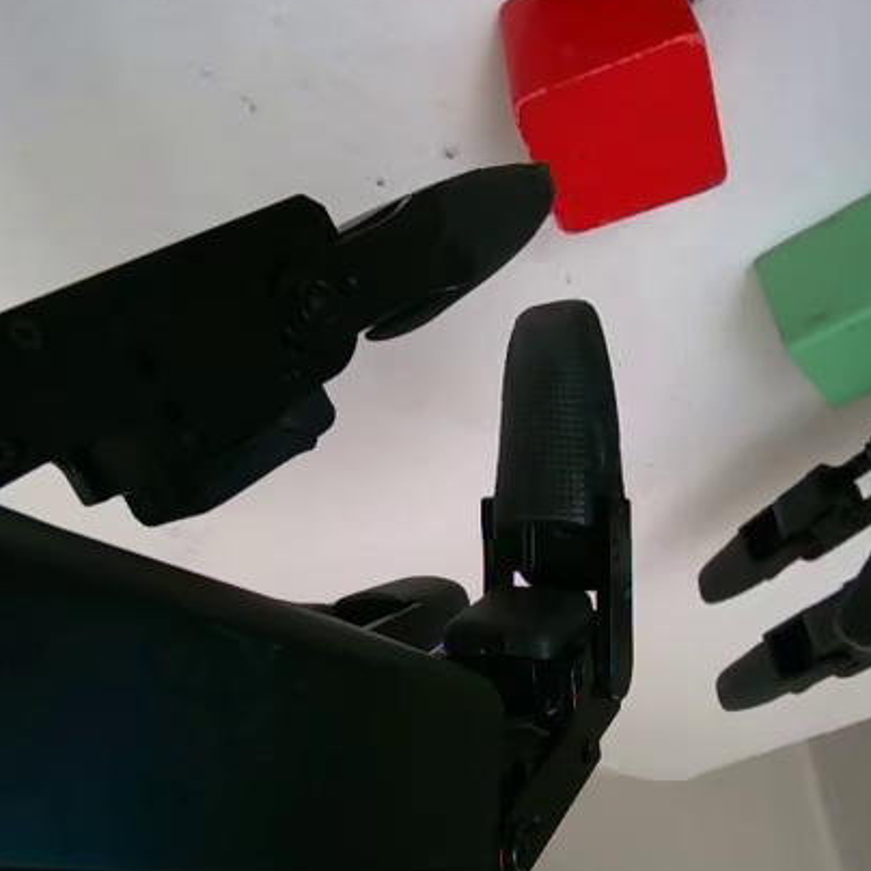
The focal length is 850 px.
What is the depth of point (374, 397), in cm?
37.8
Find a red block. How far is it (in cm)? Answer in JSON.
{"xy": [611, 83], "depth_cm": 19.9}
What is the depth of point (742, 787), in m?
0.994
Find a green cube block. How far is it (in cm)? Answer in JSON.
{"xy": [865, 318], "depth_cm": 27.7}
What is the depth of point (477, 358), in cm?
35.8
